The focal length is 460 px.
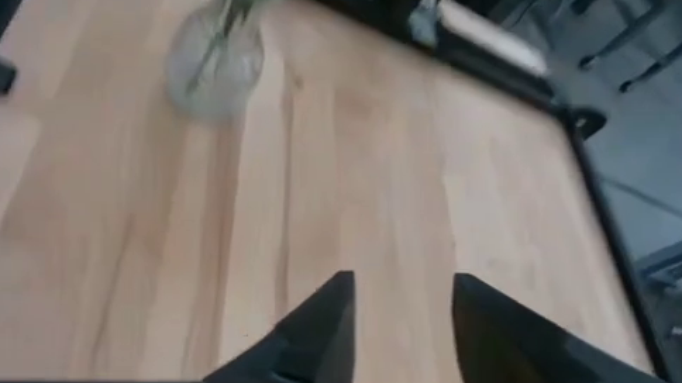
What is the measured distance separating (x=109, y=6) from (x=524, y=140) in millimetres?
549

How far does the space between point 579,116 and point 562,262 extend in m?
0.318

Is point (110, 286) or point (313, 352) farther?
point (110, 286)

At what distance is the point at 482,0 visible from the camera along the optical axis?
7.153 feet

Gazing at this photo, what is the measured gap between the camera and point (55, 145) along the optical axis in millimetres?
327

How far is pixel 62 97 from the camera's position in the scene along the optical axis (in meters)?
0.348

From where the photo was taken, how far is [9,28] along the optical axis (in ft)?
1.167

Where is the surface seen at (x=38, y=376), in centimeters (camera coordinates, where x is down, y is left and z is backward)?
(10.2, 16.7, -25.4)

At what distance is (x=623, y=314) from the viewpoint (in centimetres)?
56.7

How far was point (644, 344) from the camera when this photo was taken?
1.827ft

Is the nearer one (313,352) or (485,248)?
(313,352)

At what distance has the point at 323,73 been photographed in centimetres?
51.3

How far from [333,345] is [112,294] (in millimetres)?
270

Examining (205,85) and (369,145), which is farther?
(369,145)

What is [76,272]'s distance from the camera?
0.290 meters

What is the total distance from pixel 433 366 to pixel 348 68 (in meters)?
0.344

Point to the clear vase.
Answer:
(214,62)

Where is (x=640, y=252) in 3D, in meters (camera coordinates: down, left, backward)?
(0.345, -1.690, -2.467)
